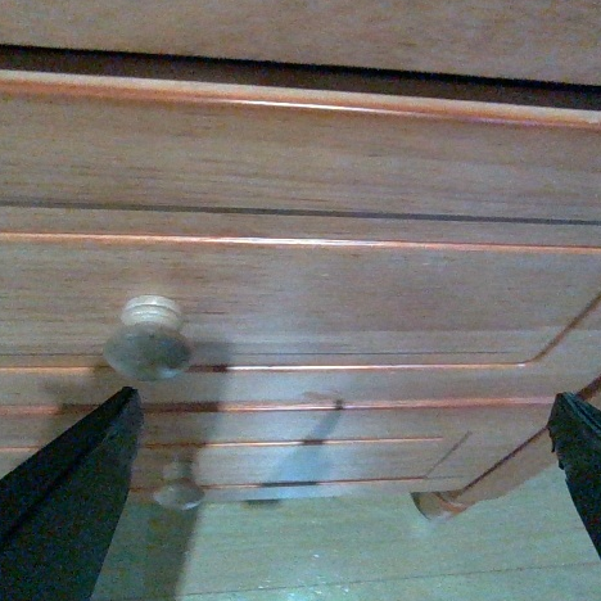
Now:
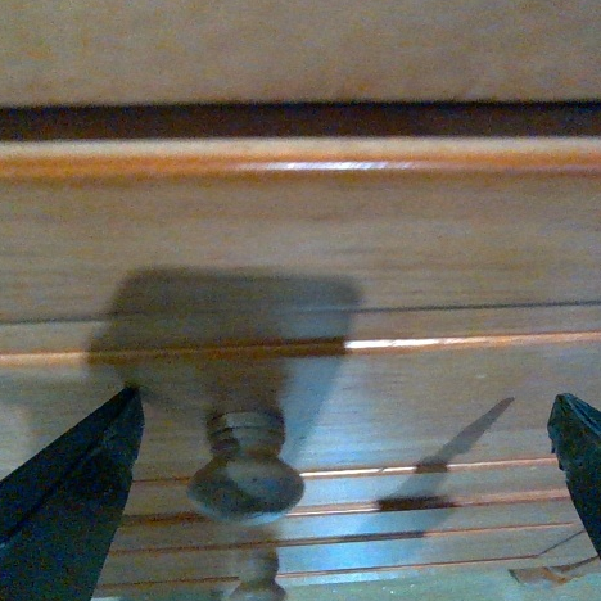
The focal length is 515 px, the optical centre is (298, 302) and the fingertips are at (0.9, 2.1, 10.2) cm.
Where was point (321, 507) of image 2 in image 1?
[224, 404]
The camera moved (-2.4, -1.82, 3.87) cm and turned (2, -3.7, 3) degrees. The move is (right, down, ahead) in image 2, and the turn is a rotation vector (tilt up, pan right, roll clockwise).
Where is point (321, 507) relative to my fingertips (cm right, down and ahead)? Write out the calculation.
Match in image 1: (224, 404)
Lens distortion: small
Without the rotation = (224, 404) rotated by (-2, 3.7, -3) degrees = (263, 425)
Disparity in y = 425 - 507 = -82 px
Pixels from centre = 425 - 302 = 123 px
Depth = (focal length * move down - pixels from centre * move ahead) / disparity = (515 * (-1.82) - 123 * 3.87) / (-82) = (-937.3 - 476.01) / (-82) = -1413.31 / (-82) = 17.2 cm
Right of the camera = (x - centre x) * depth / focal length = (321 - 298) * 17.2 / 515 = 0.8 cm
Down from the camera = (y - centre y) * depth / focal length = (507 - 302) * 17.2 / 515 = 6.8 cm
Offset = (right, down, depth) - fingertips = (0.8, 6.8, 17.2) - (0.9, 2.1, 10.2) = (-0.1, 4.7, 7.0) cm
If I closed now, would that point be between the fingertips? no
